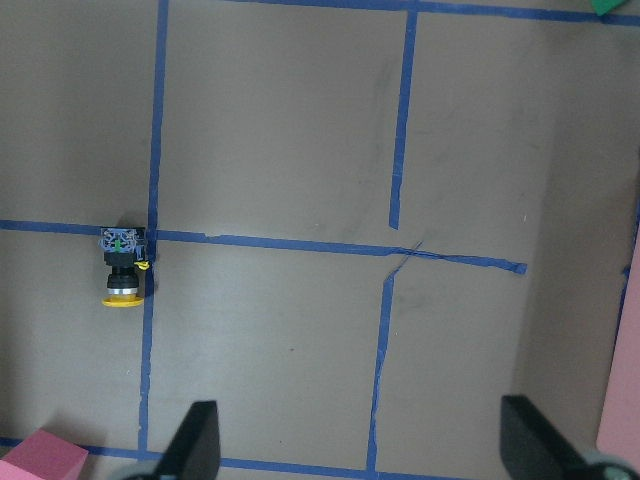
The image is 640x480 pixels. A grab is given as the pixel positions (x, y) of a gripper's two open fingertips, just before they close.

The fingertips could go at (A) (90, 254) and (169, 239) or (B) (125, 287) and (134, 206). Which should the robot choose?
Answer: A

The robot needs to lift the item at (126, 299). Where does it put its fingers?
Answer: [[103, 265], [161, 263]]

